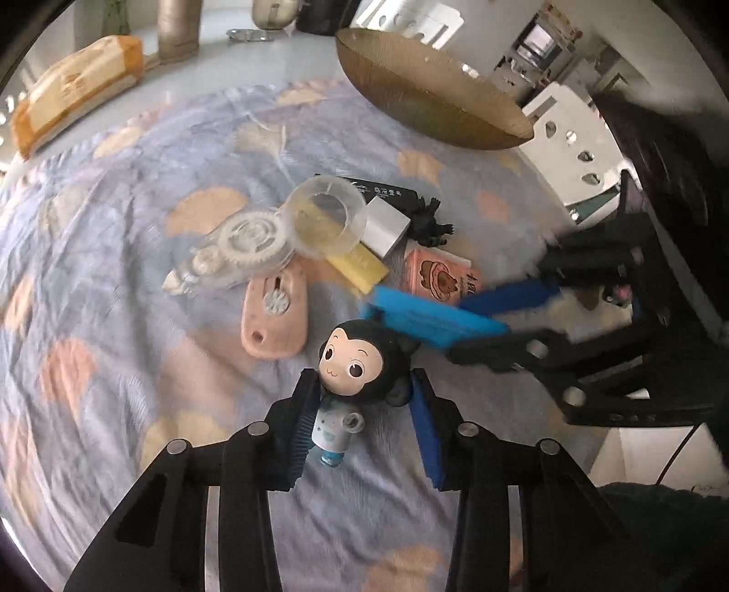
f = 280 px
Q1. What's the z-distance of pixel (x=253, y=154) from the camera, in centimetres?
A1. 18.4 centimetres

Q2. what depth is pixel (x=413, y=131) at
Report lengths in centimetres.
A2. 26.4 centimetres

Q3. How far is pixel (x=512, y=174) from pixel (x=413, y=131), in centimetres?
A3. 15.5 centimetres

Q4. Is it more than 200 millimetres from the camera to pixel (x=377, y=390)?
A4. No

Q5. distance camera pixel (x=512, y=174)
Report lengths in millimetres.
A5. 311 millimetres

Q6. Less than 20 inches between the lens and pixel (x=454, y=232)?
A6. Yes

